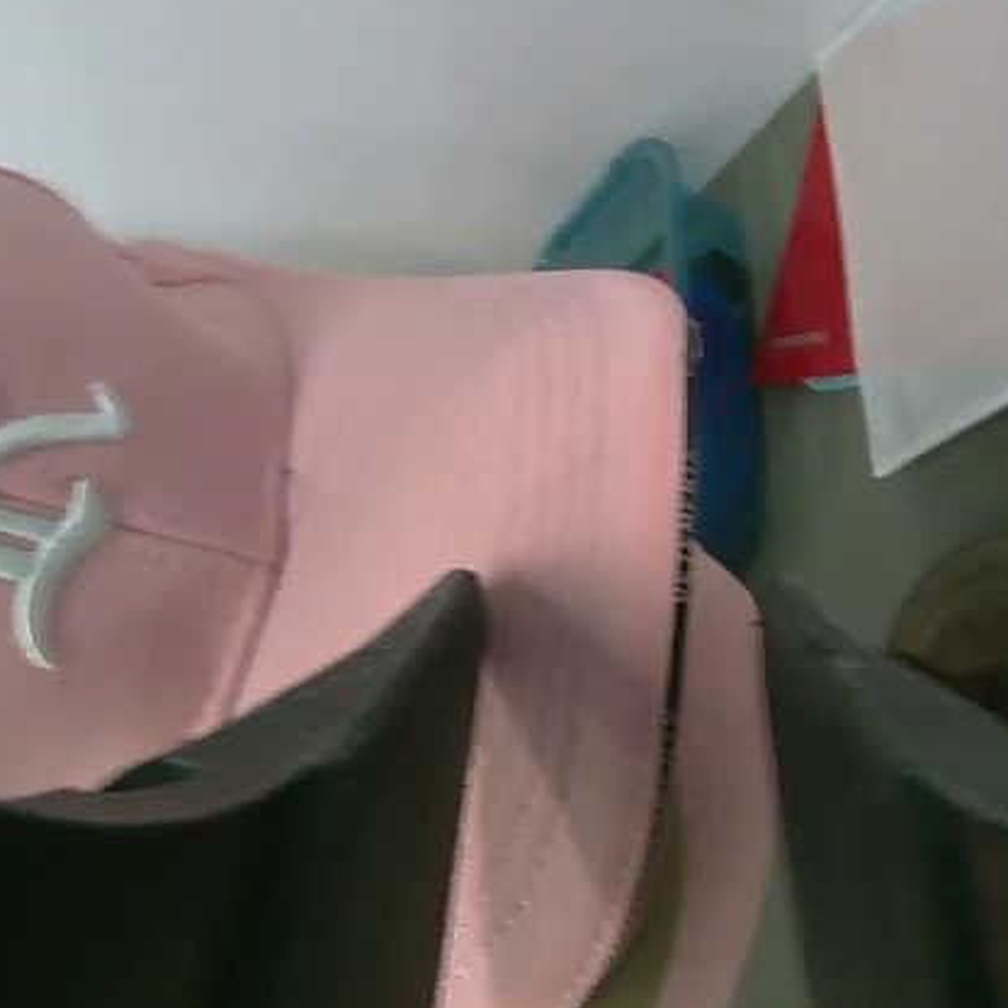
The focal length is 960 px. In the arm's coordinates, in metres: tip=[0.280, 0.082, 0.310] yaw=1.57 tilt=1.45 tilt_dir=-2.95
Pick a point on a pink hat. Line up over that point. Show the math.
Pink hat: at (171, 472)
Going straight down, the gripper lands at: (624, 591)
Offset right in the picture ≈ -0.035 m
Offset up in the picture ≈ 0.018 m
Picture right, in the arm's axes = (cos(yaw), sin(yaw)) = (cos(1.57), sin(1.57)) = (0.001, 1.000)
Picture up, in the arm's axes = (-sin(yaw), cos(yaw)) = (-1.000, 0.001)
Move = offset right × picture right + offset up × picture up = -0.035 × (0.001, 1.000) + 0.018 × (-1.000, 0.001) = (-0.018, -0.035) m
New position = tip + move = (0.280, 0.082) + (-0.018, -0.035) = (0.262, 0.047) m
Length of the move = √((-0.018)² + (-0.035)²) = 0.039 m
Lined up already (within 0.02 m)? 0.039 ≥ 0.02, so no
